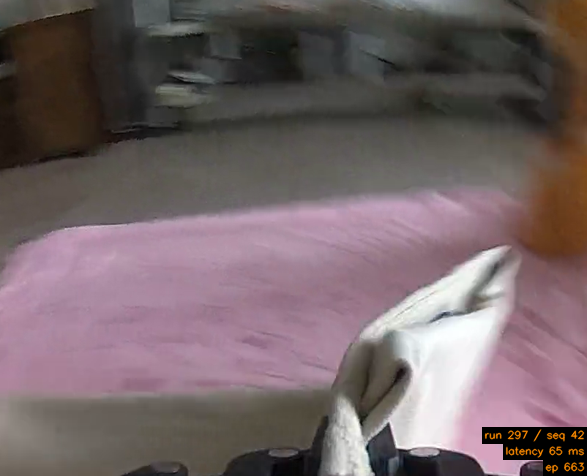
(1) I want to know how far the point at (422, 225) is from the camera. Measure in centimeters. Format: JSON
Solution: {"value_cm": 56.5}
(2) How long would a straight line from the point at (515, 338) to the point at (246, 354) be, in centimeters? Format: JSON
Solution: {"value_cm": 20.7}
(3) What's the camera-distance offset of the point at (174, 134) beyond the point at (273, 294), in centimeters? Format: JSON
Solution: {"value_cm": 190.4}
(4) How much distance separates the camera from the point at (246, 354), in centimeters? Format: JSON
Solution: {"value_cm": 40.2}
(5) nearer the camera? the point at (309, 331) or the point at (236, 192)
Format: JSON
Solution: {"value": "point at (309, 331)"}
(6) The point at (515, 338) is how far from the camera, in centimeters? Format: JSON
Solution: {"value_cm": 38.9}
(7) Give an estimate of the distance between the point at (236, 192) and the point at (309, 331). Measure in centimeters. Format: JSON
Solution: {"value_cm": 133.1}
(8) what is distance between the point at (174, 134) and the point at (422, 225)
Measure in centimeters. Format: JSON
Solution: {"value_cm": 198.3}
